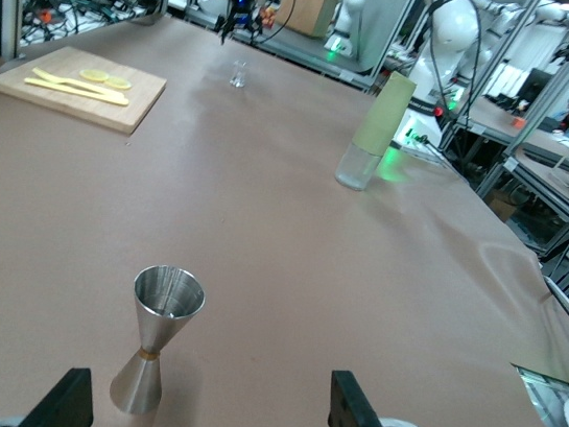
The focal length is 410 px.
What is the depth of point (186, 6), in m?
2.293
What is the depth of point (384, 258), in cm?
64.6
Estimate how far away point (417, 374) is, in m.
0.449
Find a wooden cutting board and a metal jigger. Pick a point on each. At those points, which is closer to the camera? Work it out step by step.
Wooden cutting board: at (64, 63), depth ~ 82.5 cm
Metal jigger: at (168, 293), depth ~ 28.1 cm
Compare the depths: 28.1 < 82.5
Answer: metal jigger
